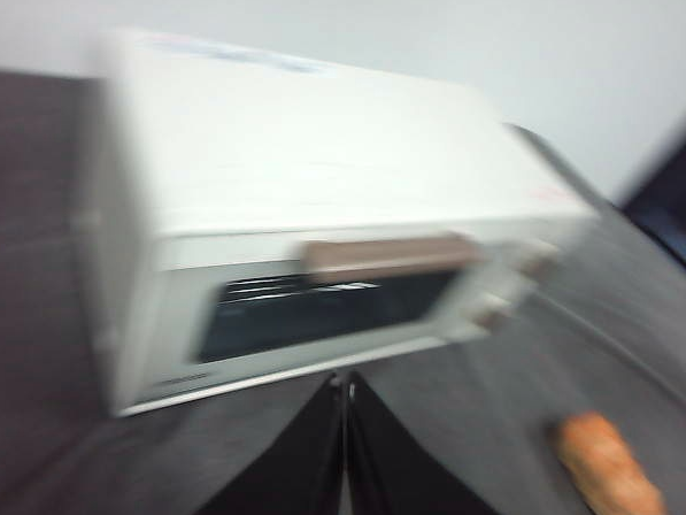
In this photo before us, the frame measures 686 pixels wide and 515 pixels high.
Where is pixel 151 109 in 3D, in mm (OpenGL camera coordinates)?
(-116, 89, -319)

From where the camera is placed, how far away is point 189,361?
13.94 inches

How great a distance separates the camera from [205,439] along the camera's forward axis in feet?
1.307

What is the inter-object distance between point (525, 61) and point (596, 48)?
0.183 meters

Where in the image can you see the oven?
(314, 215)

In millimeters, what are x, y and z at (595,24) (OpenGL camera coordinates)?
(490, 452, -1019)

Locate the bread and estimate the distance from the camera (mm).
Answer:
(606, 468), 485 mm

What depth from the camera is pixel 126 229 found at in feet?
0.993

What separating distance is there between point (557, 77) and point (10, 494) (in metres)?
1.128

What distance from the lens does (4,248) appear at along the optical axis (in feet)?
1.498

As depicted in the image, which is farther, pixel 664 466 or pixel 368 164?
pixel 664 466

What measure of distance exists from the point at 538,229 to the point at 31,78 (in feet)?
2.003

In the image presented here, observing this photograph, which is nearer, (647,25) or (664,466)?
(664,466)

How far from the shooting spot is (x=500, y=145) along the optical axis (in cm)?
47.8

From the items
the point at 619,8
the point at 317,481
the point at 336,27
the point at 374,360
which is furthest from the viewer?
the point at 619,8

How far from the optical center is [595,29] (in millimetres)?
1030

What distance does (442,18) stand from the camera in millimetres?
849

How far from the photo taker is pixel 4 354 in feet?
1.280

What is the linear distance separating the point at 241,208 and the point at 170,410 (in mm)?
203
